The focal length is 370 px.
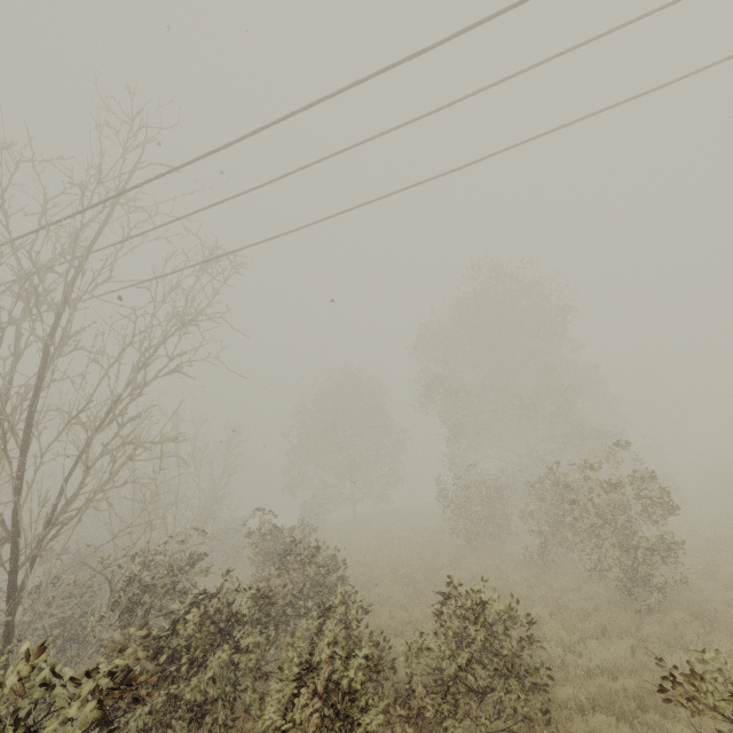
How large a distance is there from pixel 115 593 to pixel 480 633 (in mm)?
7460

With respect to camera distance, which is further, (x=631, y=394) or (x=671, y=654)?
(x=631, y=394)

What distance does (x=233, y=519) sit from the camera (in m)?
32.1

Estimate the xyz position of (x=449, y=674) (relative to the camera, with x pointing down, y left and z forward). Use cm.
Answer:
(475, -128, 566)

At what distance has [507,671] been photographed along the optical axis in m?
5.41

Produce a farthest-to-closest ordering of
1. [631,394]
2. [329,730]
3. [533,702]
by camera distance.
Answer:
[631,394] > [533,702] > [329,730]

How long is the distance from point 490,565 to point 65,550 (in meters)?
20.1

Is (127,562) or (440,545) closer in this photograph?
(127,562)

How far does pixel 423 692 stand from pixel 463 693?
2.12 ft

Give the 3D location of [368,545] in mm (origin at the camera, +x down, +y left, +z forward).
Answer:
(11363, -109, 23234)

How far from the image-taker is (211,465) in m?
24.3

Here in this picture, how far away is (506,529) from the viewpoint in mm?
18484

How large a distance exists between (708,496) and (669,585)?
21001 millimetres

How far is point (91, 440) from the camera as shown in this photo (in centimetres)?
850

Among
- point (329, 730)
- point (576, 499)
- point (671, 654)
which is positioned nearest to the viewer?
point (329, 730)

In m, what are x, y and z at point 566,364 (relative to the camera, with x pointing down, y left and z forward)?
(-0.13, -15.51, 28.44)

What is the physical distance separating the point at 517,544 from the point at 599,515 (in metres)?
8.59

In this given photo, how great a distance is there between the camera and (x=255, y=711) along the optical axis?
561cm

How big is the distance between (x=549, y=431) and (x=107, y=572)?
24941 mm

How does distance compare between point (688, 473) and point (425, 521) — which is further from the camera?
point (688, 473)

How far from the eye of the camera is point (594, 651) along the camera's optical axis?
25.7 ft
